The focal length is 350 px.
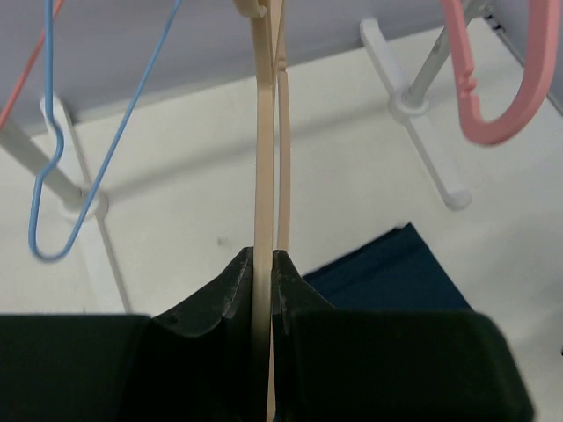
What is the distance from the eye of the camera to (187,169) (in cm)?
51.0

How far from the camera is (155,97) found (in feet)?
1.828

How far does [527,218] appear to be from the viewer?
510mm

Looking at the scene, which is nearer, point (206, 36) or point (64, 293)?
point (64, 293)

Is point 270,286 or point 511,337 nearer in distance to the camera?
point 270,286

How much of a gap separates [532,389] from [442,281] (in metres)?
0.481

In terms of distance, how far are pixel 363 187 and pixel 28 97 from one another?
508 mm

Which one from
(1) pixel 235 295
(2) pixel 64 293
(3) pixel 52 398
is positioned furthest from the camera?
(2) pixel 64 293

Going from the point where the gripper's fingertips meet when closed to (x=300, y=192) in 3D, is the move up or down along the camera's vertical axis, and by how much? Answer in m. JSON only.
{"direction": "up", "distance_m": 0.053}

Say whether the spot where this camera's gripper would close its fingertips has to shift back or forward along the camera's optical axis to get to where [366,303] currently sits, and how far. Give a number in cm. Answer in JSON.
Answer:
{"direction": "forward", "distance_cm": 29.2}

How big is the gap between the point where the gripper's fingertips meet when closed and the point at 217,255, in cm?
32.8

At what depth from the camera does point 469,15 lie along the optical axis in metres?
0.390

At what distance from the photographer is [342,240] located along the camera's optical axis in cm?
48.3

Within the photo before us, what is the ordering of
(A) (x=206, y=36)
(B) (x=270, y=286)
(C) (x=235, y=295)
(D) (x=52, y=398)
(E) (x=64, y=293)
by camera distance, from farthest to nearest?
(A) (x=206, y=36) → (E) (x=64, y=293) → (B) (x=270, y=286) → (C) (x=235, y=295) → (D) (x=52, y=398)

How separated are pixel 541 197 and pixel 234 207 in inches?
18.52

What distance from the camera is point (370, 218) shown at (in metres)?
0.497

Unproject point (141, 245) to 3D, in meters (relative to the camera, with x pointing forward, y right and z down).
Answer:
(0.465, -0.186, 0.039)

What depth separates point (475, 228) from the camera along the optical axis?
19.68 inches

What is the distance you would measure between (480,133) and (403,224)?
273 mm

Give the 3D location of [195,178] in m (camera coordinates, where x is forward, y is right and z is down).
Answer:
(0.505, -0.121, -0.056)

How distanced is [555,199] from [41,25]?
0.750 metres

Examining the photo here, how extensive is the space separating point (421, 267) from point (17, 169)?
593 mm

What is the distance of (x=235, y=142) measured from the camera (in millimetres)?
530

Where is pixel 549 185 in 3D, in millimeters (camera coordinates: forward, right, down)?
(533, 426, -50)

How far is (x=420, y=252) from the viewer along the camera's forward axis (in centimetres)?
47.3

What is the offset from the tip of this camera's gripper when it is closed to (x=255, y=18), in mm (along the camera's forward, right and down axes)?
(-22, -3, -91)

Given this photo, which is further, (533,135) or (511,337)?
(533,135)
